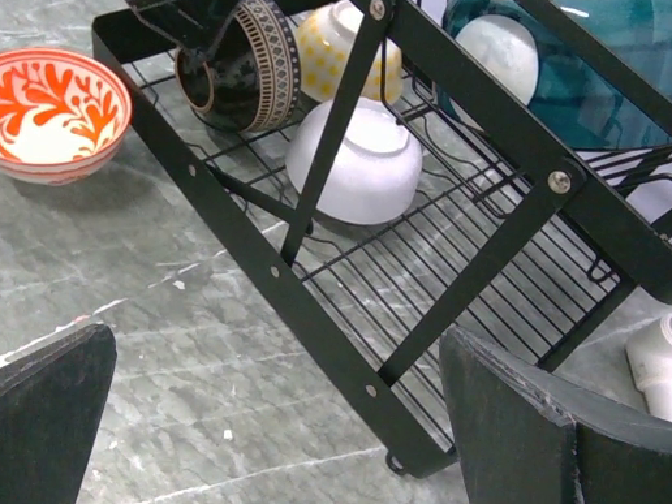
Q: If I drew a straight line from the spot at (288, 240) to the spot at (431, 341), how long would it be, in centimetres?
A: 10.8
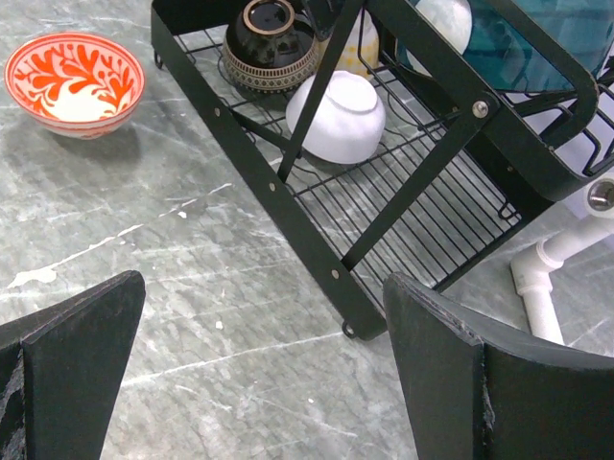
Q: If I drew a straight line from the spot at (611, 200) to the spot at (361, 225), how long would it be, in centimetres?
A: 21.7
